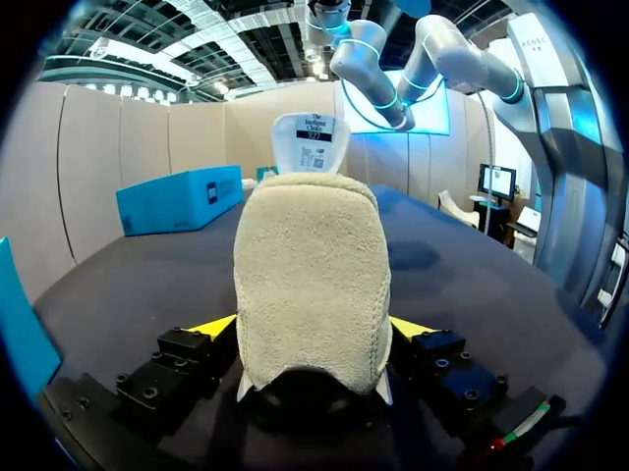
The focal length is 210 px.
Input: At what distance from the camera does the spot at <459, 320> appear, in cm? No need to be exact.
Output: 15
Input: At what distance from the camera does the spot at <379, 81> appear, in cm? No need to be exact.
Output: 38
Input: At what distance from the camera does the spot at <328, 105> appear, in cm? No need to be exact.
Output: 204
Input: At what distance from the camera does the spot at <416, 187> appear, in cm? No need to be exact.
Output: 208
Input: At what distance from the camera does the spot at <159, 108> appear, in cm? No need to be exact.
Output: 151
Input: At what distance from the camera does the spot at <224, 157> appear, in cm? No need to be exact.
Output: 247
